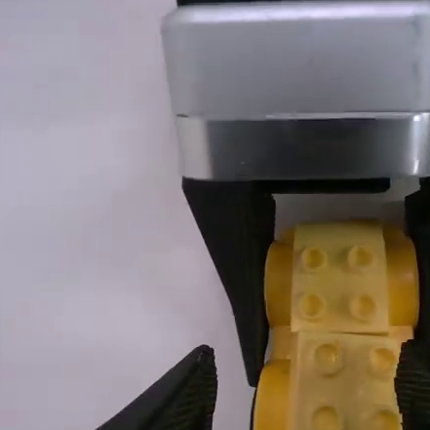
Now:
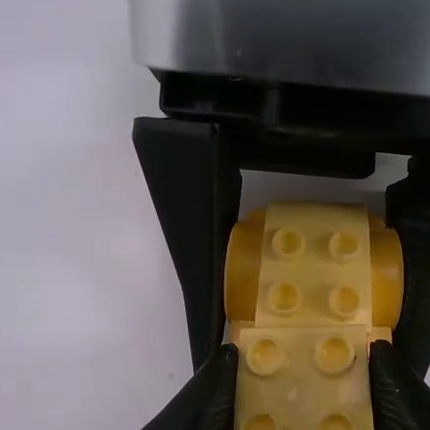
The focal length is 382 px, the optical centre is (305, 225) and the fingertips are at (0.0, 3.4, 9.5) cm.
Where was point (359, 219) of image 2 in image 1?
[374, 234]
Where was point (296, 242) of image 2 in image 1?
[320, 258]
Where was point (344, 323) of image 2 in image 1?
[365, 325]
